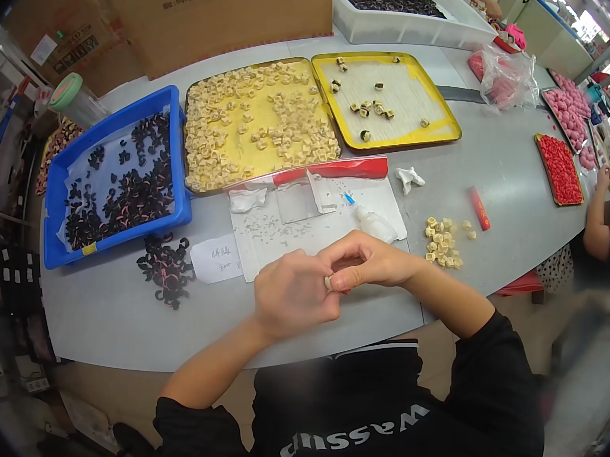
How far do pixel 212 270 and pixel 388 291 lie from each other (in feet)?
0.821

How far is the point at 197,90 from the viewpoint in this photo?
357 millimetres

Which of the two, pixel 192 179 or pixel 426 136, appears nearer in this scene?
pixel 192 179

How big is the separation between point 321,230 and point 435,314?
205mm

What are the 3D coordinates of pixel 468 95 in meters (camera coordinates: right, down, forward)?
(0.367, -0.299, 0.389)

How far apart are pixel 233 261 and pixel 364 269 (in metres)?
0.188

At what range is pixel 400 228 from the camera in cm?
33.3

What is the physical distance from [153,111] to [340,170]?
0.342m

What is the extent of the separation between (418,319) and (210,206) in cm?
35.3

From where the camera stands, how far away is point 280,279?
203 millimetres

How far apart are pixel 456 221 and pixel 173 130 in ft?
1.495

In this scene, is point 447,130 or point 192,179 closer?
point 192,179

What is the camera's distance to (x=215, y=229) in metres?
0.335

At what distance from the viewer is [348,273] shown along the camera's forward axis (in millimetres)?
209

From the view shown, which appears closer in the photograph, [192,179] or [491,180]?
[192,179]

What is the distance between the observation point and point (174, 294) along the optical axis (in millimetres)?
311

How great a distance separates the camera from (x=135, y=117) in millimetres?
325

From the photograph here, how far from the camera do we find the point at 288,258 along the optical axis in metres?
0.203

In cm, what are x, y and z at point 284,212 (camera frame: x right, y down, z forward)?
(-2.8, -2.2, 33.3)

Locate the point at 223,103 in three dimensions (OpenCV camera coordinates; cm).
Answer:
(-14.4, -21.9, 36.6)

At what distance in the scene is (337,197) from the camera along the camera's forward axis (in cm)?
33.9
